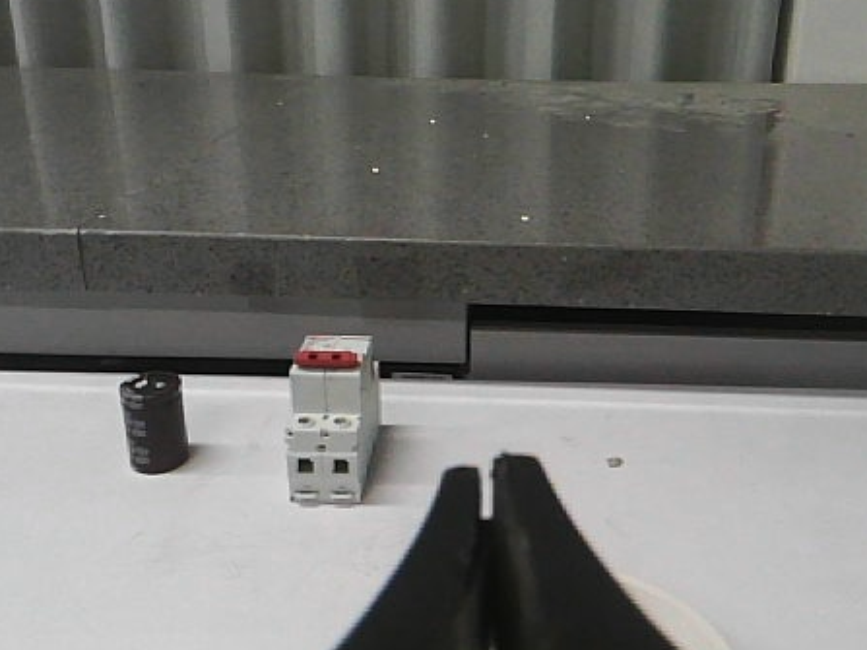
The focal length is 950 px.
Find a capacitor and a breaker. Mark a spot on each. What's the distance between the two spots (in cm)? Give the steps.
Capacitor: pixel (150, 398), depth ≈ 48.2 cm
Breaker: pixel (336, 385), depth ≈ 46.8 cm
Offset in the image plane ≈ 9.6 cm
Depth offset = 48.2 − 46.8 = 1.4 cm
Total distance = √(offset in the image plane² + depth offset²) = √(9.6² + 1.4²) = 9.7 cm
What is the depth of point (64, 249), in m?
0.561
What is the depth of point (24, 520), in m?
0.459
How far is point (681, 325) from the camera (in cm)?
59.3
